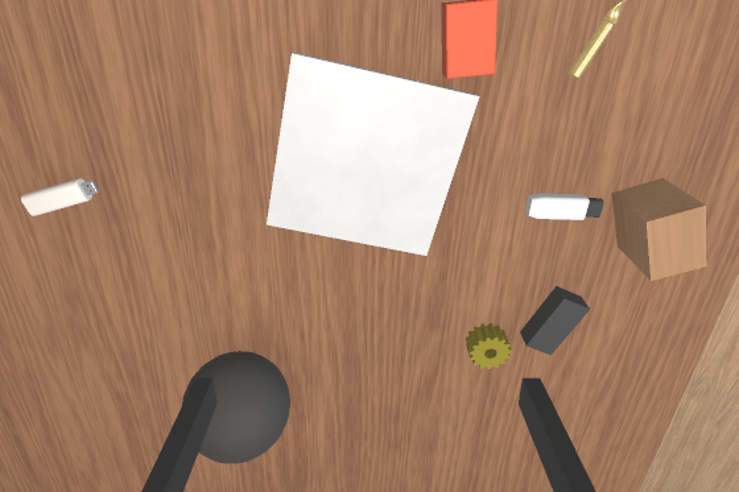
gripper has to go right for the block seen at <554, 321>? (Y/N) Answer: Y
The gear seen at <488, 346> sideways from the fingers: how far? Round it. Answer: Seen from the wrist camera, the gear seen at <488, 346> is offset from the fingertips by 9 centimeters right.
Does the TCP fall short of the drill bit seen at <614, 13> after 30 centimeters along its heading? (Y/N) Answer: N
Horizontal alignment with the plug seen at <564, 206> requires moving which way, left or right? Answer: Relative to my fingers, the plug seen at <564, 206> is on my right.
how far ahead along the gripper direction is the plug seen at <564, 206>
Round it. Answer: The along-axis distance from the fingertips to the plug seen at <564, 206> works out to 17 centimeters.
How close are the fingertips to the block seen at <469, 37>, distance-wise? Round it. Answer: The straight-line distance between the gripper tips and the block seen at <469, 37> is 18 centimeters.
